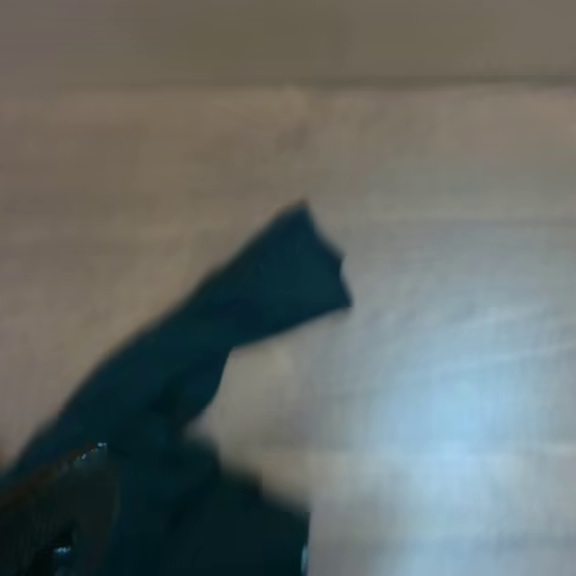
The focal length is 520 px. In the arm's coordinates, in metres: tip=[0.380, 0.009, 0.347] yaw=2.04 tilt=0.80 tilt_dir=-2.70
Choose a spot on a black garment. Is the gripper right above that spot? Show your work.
Black garment: at (199, 525)
Spot straight below the gripper: (353, 473)
Error right in the picture ~ -0.119 m
Error up in the picture ~ -0.040 m
Picture right, in the arm's axes = (cos(yaw), sin(yaw)) = (cos(2.04), sin(2.04)) = (-0.452, 0.892)
Picture up, in the arm's axes = (-sin(yaw), cos(yaw)) = (-0.892, -0.452)
Move = error right * picture right + error up * picture up = -0.119 * (-0.452, 0.892) + (-0.040) * (-0.892, -0.452) = (0.089, -0.088) m
Target = tip + move = (0.380, 0.009) + (0.089, -0.088) = (0.469, -0.079) m
Length of the move = sqrt(0.089**2 + (-0.088)**2) = 0.125 m
Lined up (within 0.02 m)? 0.125 >= 0.02, so no
